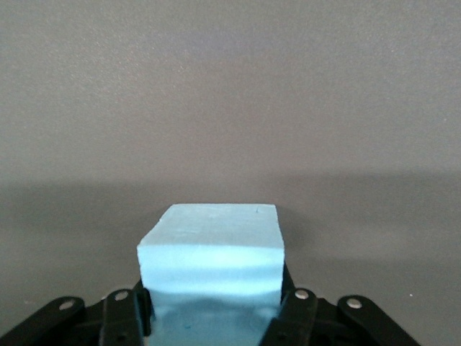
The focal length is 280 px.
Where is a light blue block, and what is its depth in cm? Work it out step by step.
Position in the image: (212, 259)
Edges: (141, 274), (282, 274)
Apparent span = 282 - 141 = 141 px
Physical span ≈ 6.0 cm
Distance = focal length × physical span / apparent span = 280 × 6.0 / 141 = 11.9 cm
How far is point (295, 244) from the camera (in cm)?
17.2
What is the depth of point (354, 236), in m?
0.17
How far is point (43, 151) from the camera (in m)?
0.17
